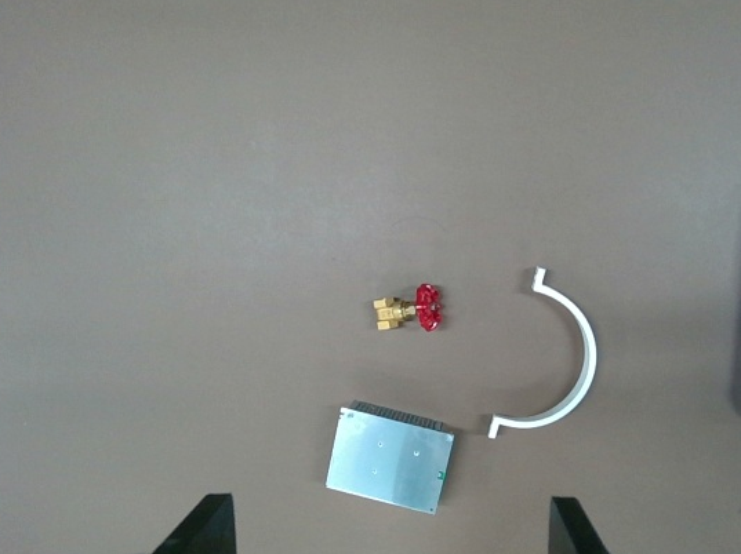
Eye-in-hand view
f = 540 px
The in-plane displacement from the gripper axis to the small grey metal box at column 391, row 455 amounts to 29 millimetres to the left and 124 millimetres down.
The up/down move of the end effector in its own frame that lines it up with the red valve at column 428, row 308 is 43 millimetres up.
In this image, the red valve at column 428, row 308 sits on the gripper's right.
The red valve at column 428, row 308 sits 572 millimetres from the camera.
